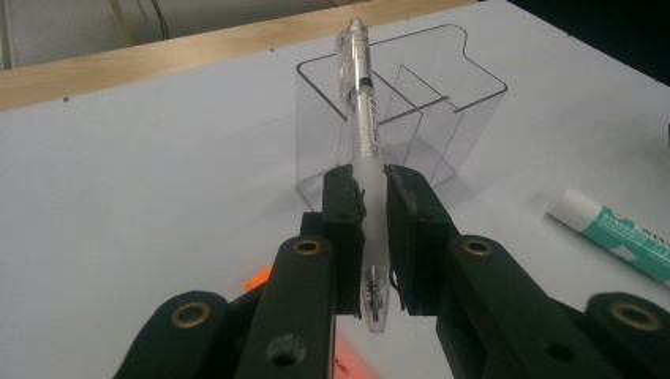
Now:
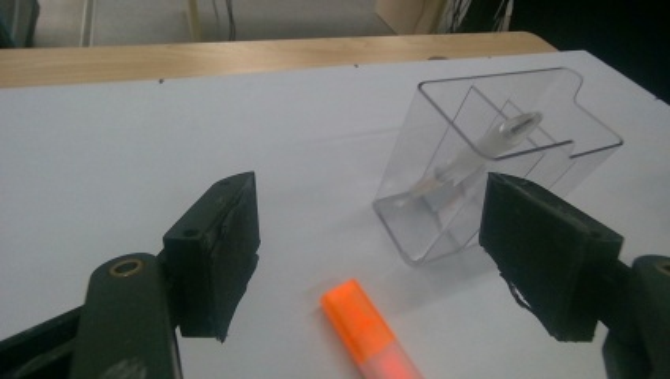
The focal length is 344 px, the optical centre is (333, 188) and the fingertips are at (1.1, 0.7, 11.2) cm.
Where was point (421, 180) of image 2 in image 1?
[337, 156]
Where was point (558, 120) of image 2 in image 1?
[453, 76]
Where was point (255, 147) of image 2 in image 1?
[174, 148]
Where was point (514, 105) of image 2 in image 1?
[407, 68]
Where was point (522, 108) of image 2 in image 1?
[415, 70]
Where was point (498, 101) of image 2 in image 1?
[393, 67]
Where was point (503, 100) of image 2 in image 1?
[397, 64]
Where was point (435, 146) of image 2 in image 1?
[338, 124]
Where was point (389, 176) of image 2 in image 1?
[301, 158]
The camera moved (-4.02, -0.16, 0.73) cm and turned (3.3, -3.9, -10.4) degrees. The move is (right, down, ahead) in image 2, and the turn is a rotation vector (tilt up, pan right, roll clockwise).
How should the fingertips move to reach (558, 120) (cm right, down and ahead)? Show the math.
In image 1: (453, 76)
Lens distortion: small
Without the rotation = (453, 76) rotated by (-3.3, 3.9, 10.4) degrees = (495, 120)
Parallax in x = 495 − 558 = -63 px
Pixels from centre = 495 − 333 = 162 px
Depth = (focal length × move right − pixels from centre × move ahead) ÷ parallax = (344 × (-4.02) − 162 × 0.73) ÷ (-63) = (-1382.88 − 118.26) ÷ (-63) = -1501.14 ÷ (-63) = 23.8 cm
Right of the camera ≈ 15.8 cm
Down from the camera ≈ -4.8 cm
From the fingertips = (right, down, depth) − fingertips = (15.8, -4.8, 23.8) − (1.1, 0.7, 11.2) = (14.7, -5.5, 12.6) cm
Would closing now pinch that exact spot? no
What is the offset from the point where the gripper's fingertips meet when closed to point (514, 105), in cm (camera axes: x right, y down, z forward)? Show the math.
In image 1: (407, 68)
Lens distortion: small
Without the rotation = (407, 68) rotated by (-3.3, 3.9, 10.4) degrees = (449, 105)
Parallax in x = 449 − 514 = -65 px
Pixels from centre = 449 − 333 = 116 px
Depth = (focal length × move right − pixels from centre × move ahead) ÷ parallax = (344 × (-4.02) − 116 × 0.73) ÷ (-65) = (-1382.88 − 84.68) ÷ (-65) = -1467.56 ÷ (-65) = 22.6 cm
Right of the camera ≈ 12.1 cm
Down from the camera ≈ -5.5 cm
From the fingertips = (right, down, depth) − fingertips = (12.1, -5.5, 22.6) − (1.1, 0.7, 11.2) = (11.0, -6.2, 11.4) cm
Would closing now pinch that exact spot? no
